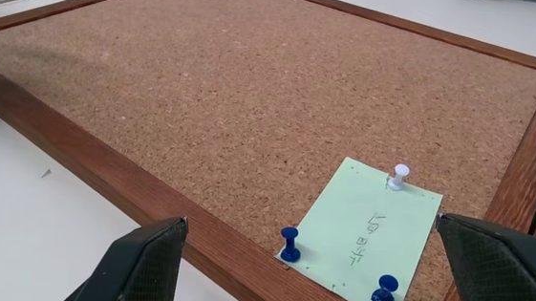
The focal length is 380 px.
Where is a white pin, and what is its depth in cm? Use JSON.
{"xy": [398, 174], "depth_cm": 17.3}
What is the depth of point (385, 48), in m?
0.294
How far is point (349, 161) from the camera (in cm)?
19.4
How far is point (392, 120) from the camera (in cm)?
22.3
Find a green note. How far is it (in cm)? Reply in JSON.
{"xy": [368, 238], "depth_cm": 15.9}
